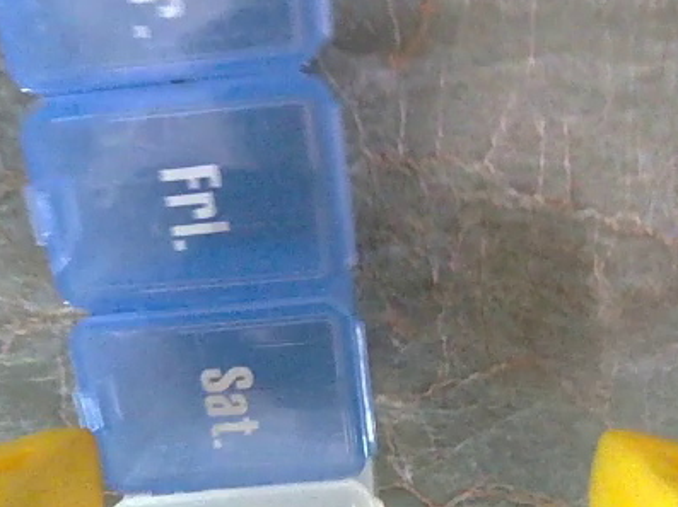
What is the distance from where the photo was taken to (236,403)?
3.66 inches

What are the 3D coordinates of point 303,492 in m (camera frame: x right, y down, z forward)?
(-0.005, 0.035, 0.100)

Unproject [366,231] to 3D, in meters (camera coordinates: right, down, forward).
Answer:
(0.004, -0.004, 0.108)

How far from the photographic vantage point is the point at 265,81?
80 millimetres

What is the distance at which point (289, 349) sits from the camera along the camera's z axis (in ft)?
0.296

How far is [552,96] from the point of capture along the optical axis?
101 millimetres

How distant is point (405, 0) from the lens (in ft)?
0.316

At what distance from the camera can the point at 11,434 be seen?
0.400 feet

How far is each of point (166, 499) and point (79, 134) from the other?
0.055 meters

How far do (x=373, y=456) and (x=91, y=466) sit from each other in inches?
1.99

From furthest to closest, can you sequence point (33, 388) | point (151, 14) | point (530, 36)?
point (33, 388) → point (530, 36) → point (151, 14)

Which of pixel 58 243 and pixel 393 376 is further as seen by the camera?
pixel 393 376

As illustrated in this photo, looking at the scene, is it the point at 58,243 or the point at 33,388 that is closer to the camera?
the point at 58,243

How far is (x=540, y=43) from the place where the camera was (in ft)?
0.322

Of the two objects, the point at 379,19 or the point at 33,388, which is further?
the point at 33,388

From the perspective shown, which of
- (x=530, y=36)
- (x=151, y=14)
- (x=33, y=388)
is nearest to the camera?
(x=151, y=14)

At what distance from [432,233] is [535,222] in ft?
0.054

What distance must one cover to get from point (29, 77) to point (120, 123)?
0.48 inches

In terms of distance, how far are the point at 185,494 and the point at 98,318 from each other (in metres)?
0.030

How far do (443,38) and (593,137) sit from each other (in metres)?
0.028

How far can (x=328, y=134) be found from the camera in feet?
0.268

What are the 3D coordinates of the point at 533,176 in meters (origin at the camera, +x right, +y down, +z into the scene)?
(0.031, -0.012, 0.105)

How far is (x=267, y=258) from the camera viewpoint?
8.6 centimetres
